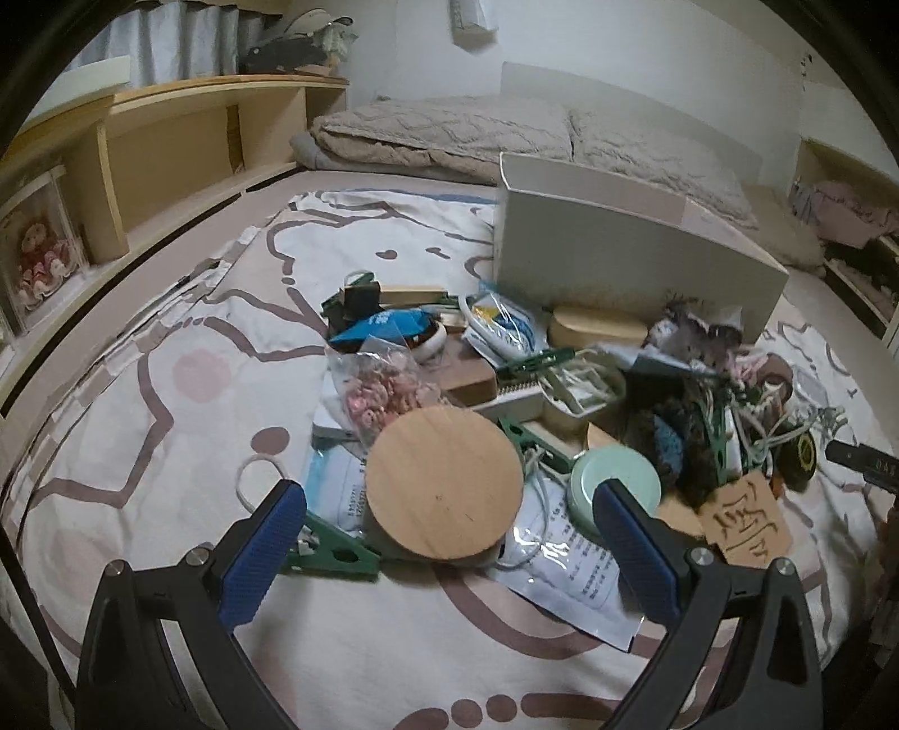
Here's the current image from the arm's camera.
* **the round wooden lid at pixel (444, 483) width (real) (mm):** 65
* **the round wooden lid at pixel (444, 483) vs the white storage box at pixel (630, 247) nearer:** round wooden lid
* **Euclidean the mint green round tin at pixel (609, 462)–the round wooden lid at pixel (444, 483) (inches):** 3.3
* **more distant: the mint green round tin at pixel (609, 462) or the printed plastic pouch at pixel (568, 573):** mint green round tin
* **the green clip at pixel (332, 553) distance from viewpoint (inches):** 4.8
